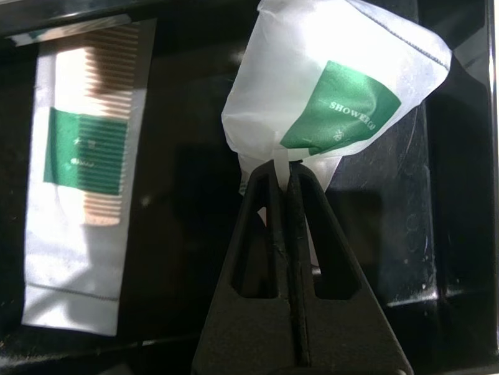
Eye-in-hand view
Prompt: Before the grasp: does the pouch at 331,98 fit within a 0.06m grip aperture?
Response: Yes.

